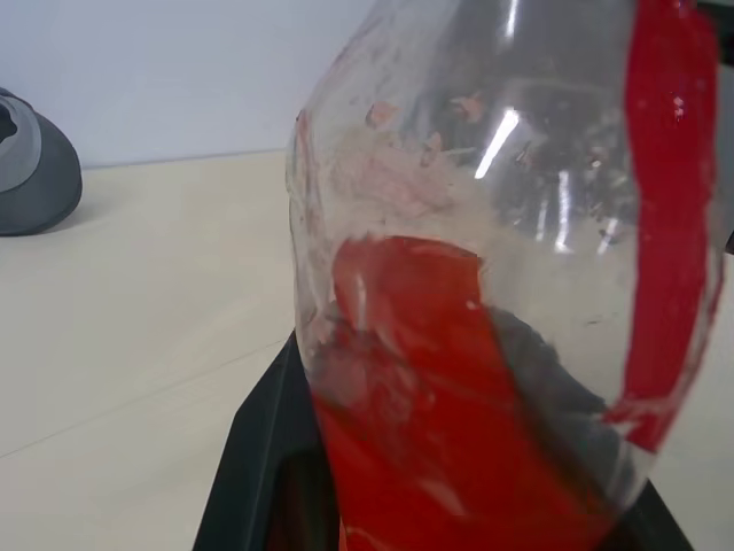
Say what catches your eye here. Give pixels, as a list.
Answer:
- red drink (459,436)

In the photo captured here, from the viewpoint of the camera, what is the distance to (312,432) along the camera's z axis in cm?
6.6

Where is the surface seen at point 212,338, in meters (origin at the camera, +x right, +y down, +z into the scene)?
(-0.099, 0.039, 0.294)

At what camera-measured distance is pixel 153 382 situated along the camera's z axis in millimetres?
254

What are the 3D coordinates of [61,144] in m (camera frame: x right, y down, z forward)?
(-0.261, -0.116, 0.384)

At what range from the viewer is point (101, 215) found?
424 millimetres

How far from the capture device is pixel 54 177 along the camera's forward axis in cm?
37.7

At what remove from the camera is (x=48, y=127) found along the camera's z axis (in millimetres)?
377

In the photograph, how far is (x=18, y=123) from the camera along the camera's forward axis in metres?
0.36

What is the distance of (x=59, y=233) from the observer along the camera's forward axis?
38.4cm

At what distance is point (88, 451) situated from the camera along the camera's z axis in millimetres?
211
